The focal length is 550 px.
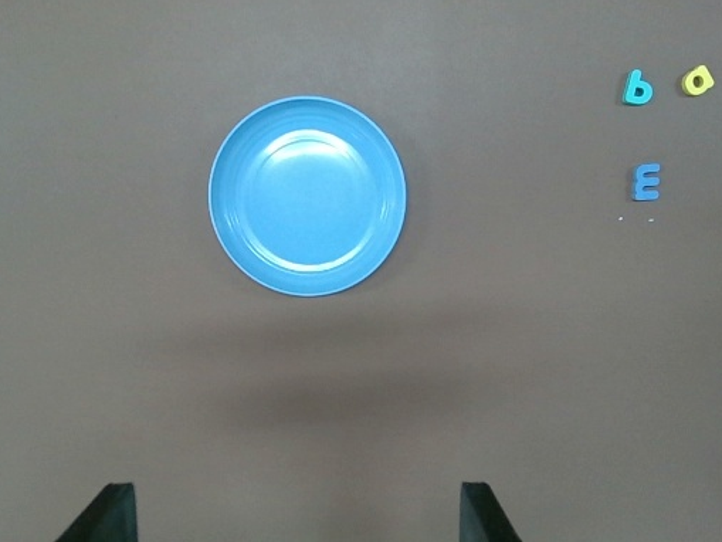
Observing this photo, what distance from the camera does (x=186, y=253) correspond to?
57.7 cm

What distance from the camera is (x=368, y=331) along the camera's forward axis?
59.8 cm

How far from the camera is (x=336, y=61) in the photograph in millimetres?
553

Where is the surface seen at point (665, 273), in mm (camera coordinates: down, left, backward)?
(3, -325, -599)

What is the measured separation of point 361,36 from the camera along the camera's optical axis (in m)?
0.550

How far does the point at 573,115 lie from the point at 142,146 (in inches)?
17.37

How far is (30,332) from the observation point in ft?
1.919

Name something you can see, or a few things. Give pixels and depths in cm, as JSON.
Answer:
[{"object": "blue plate", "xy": [307, 196], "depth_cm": 56.6}]

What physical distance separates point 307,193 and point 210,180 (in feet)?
0.319

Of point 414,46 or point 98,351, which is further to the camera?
point 98,351

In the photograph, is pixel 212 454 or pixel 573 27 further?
pixel 212 454

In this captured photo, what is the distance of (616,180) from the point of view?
58.1cm

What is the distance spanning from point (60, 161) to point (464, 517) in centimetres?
56.3

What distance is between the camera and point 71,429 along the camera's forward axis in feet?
1.983

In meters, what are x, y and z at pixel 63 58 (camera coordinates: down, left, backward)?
(-0.214, 0.300, -0.542)

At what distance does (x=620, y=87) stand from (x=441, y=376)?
1.144 ft

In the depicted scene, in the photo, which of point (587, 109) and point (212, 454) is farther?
point (212, 454)

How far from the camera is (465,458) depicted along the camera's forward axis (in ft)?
2.052
